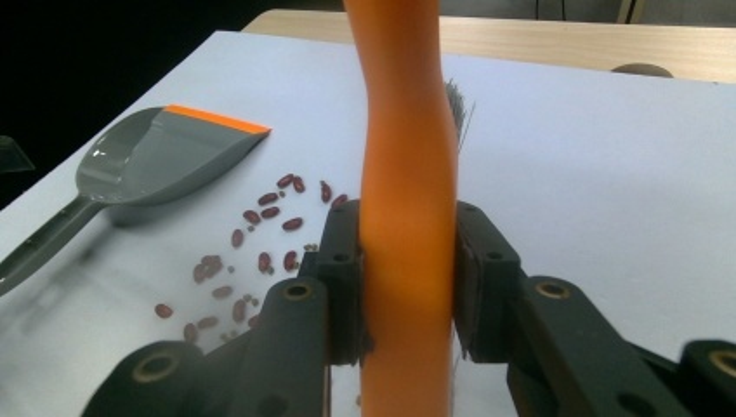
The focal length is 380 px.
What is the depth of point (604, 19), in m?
1.25
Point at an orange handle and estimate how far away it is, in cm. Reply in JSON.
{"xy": [410, 164], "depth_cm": 8.0}
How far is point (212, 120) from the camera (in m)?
0.42
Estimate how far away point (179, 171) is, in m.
0.38
